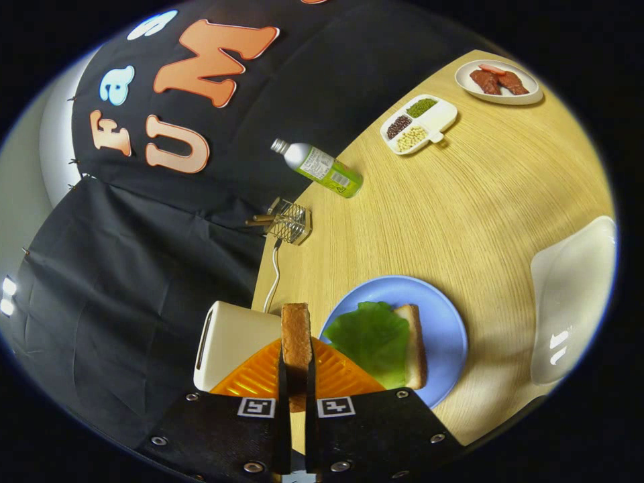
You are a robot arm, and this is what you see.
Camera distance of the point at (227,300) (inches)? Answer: 37.2 inches.
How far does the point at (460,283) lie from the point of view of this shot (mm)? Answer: 186 millimeters.
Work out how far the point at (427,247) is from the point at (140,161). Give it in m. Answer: 1.140 meters.
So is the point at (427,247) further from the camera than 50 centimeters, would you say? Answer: Nope.
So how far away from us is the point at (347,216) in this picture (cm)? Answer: 43.1 centimeters.
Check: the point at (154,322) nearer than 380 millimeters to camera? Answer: Nope.
